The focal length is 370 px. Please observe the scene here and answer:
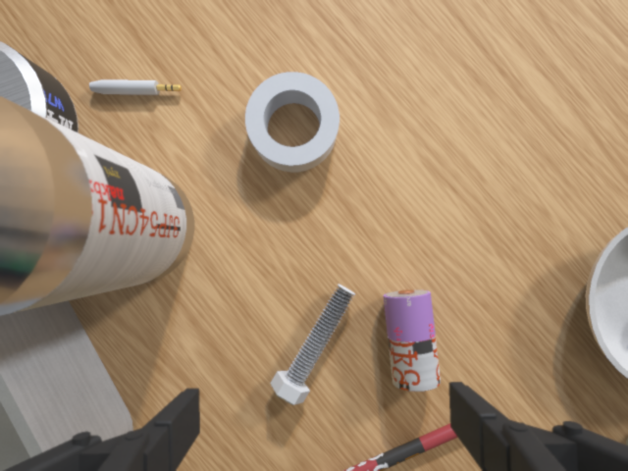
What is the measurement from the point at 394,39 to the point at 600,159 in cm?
14.5

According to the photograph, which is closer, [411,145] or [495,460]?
[495,460]

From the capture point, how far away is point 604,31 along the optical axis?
225 millimetres

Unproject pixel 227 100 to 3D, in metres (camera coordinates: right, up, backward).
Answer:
(-0.053, 0.082, -0.222)

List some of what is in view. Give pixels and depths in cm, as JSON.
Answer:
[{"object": "battery", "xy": [412, 340], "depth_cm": 19.3}, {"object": "plug", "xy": [131, 87], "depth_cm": 21.4}, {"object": "bottle", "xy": [79, 215], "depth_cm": 11.0}, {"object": "pen", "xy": [406, 450], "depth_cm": 20.9}, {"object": "bolt", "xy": [311, 350], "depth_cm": 20.3}]

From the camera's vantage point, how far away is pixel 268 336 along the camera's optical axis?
21.8cm

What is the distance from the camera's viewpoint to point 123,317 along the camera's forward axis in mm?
217

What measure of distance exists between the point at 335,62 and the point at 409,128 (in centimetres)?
6.1

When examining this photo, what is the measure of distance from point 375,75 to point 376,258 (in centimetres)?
11.2

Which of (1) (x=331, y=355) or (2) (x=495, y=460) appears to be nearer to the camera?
(2) (x=495, y=460)

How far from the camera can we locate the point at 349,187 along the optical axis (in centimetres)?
22.1

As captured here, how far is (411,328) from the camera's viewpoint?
19.3cm

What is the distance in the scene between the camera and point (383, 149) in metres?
0.222

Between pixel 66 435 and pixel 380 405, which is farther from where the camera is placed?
pixel 380 405

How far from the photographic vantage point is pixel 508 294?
0.722 feet

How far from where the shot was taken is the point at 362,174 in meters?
0.221

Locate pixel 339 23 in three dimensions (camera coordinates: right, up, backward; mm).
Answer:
(15, 130, -224)

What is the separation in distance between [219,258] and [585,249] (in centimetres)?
22.1
